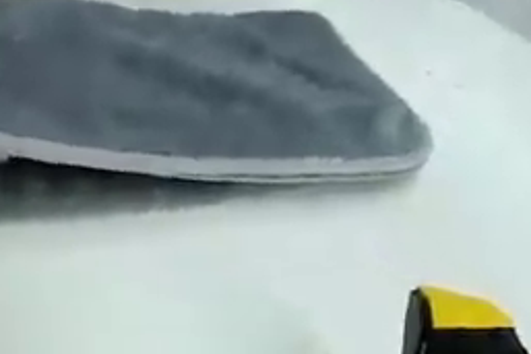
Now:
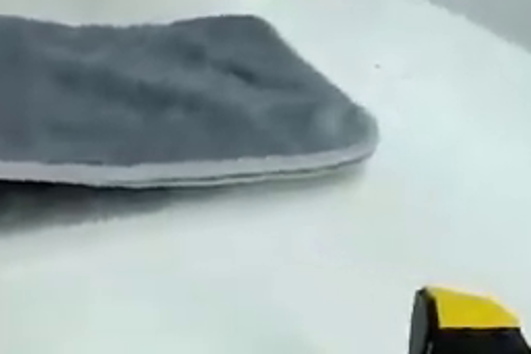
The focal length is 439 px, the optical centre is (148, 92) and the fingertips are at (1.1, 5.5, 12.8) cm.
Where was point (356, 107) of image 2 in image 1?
[412, 114]
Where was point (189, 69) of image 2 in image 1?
[251, 62]
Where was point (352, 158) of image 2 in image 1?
[409, 165]
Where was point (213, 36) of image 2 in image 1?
[275, 30]
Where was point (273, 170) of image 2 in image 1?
[336, 172]
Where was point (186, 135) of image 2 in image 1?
[253, 131]
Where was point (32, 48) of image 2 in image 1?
[94, 30]
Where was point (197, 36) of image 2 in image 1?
[258, 29]
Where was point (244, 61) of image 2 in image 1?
[307, 58]
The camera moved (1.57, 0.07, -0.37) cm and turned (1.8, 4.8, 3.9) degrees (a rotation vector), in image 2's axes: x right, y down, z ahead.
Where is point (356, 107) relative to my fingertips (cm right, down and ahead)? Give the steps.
Match in image 1: (412, 114)
Lens distortion: too large to triangulate
Depth by eye ≈ 26.3 cm
Right of the camera ≈ 13.5 cm
Down from the camera ≈ 1.0 cm
Offset = (right, down, depth) - fingertips = (13.5, 1.0, 26.3) - (1.1, 5.5, 12.8) = (12.4, -4.5, 13.5) cm
Would the fingertips close on that exact spot? no
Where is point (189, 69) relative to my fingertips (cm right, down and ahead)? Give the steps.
Match in image 1: (251, 62)
Lens distortion: too large to triangulate
Depth by eye ≈ 29.2 cm
Right of the camera = (x - centre x) × depth / focal length = (189 - 148) × 29.2 / 439 = 2.7 cm
Down from the camera = (y - centre y) × depth / focal length = (69 - 92) × 29.2 / 439 = -1.5 cm
Offset = (right, down, depth) - fingertips = (2.7, -1.5, 29.2) - (1.1, 5.5, 12.8) = (1.6, -7.0, 16.4) cm
Would the fingertips close on that exact spot? no
